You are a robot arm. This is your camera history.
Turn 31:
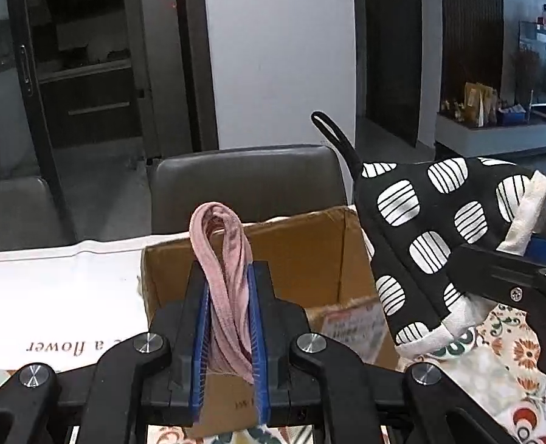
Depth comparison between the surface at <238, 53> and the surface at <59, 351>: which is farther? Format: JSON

{"estimate": "surface at <238, 53>"}

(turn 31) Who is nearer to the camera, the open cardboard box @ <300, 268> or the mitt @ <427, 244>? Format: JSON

{"estimate": "mitt"}

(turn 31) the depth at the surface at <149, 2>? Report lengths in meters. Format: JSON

{"estimate_m": 1.25}

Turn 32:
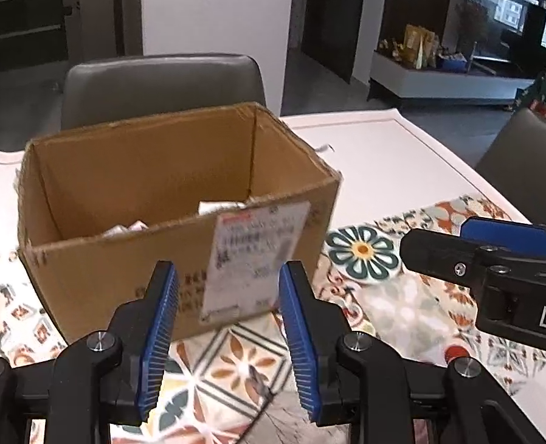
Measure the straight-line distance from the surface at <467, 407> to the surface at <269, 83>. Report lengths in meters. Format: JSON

{"estimate_m": 1.56}

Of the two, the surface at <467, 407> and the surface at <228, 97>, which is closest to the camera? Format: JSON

{"estimate": "surface at <467, 407>"}

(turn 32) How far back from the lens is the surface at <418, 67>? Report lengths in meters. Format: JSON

{"estimate_m": 2.21}

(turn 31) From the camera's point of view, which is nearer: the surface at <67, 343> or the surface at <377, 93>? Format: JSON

{"estimate": "surface at <67, 343>"}

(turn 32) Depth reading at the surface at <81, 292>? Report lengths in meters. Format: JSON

{"estimate_m": 0.23}

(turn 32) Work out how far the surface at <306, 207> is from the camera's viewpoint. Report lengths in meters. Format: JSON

{"estimate_m": 0.27}

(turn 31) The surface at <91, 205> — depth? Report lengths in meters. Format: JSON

{"estimate_m": 2.19}

